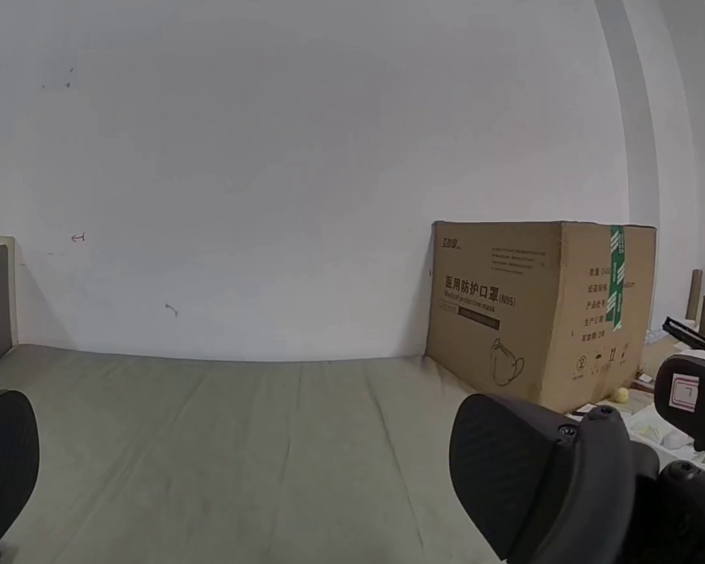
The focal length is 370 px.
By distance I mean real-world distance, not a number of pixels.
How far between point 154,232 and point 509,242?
1.066 m

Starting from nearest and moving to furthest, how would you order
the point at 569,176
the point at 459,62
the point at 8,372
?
the point at 8,372 < the point at 459,62 < the point at 569,176

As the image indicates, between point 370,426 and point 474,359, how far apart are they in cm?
44.8

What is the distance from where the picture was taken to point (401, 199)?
51.71 inches

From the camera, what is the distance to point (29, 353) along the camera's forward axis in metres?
0.868

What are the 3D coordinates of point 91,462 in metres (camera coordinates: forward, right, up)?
(0.515, -0.439, -0.359)

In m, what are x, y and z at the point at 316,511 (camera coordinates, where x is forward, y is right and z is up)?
(0.541, -0.034, -0.376)

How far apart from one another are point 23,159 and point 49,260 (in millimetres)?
376

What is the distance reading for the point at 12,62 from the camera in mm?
748

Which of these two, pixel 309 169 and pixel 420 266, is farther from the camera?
pixel 420 266

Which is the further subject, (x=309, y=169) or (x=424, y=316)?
(x=424, y=316)

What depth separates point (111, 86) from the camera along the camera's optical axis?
0.914m

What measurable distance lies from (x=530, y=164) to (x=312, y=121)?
1002mm

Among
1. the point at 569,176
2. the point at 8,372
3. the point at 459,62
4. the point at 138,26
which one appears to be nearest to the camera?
the point at 8,372

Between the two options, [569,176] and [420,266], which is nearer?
[420,266]

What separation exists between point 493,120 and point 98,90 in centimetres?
153.8

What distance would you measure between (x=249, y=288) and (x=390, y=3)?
48.45 inches

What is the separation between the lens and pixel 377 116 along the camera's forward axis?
123.9 centimetres

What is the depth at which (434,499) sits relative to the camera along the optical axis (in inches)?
23.27

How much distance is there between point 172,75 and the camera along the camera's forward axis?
981 millimetres

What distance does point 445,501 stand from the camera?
1.918 feet

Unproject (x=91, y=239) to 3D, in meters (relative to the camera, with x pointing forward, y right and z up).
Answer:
(0.980, -0.834, 0.113)

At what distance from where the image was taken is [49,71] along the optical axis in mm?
815
